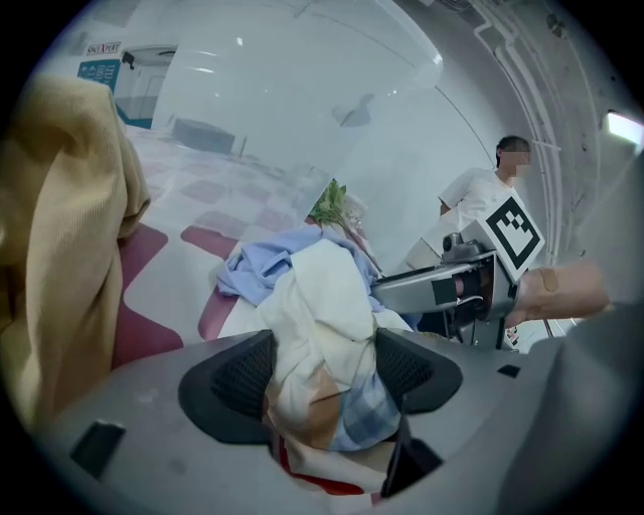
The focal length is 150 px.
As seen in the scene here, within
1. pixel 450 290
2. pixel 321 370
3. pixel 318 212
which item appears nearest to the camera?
pixel 321 370

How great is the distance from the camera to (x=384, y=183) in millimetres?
1380

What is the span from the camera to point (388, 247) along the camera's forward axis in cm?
186.2

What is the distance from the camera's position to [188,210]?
140 mm

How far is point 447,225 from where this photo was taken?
0.73 metres

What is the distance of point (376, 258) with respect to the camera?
1.97 metres

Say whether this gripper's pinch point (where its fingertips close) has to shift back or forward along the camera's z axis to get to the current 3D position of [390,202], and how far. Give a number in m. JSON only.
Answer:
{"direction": "forward", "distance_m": 1.389}

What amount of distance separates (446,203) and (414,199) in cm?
78.1

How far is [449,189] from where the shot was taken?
0.76 m

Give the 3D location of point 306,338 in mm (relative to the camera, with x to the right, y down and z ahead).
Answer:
(-11, 46, 79)

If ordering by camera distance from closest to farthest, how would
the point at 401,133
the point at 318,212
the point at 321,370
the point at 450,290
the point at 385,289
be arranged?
the point at 321,370, the point at 450,290, the point at 385,289, the point at 318,212, the point at 401,133

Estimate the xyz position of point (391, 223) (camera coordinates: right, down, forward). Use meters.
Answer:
(0.769, -0.380, 1.654)

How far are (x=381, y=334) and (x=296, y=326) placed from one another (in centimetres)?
4.9

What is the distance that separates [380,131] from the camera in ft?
3.56

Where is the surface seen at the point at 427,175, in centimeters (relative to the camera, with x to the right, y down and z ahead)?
(105.7, -84.5, 129.6)

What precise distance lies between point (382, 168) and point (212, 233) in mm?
1556

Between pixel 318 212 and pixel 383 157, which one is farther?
pixel 383 157

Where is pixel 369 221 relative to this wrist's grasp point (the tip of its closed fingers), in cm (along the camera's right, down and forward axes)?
(49.0, -44.4, 153.3)

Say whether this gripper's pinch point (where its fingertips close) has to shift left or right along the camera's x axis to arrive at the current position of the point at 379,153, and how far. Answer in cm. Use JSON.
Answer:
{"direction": "right", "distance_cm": 49.7}

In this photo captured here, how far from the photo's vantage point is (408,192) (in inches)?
56.09

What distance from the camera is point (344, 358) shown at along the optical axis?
7.4 centimetres

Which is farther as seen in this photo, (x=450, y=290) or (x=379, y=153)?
(x=379, y=153)

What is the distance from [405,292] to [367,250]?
0.918 ft

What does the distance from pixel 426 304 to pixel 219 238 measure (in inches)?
9.08

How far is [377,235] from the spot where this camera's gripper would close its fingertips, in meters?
1.78

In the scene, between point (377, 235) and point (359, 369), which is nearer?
point (359, 369)

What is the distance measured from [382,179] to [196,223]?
1579 mm
